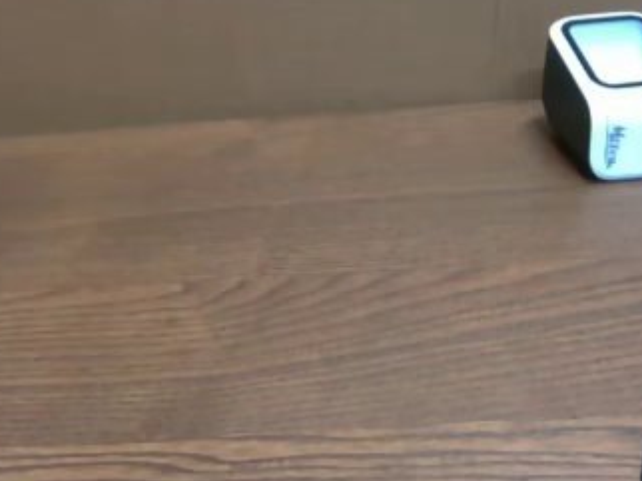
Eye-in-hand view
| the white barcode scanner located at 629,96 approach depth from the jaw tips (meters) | 0.37 |
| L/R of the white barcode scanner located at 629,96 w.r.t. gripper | right |
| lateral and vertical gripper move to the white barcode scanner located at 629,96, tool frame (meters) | 0.24 to the right / 0.06 down |
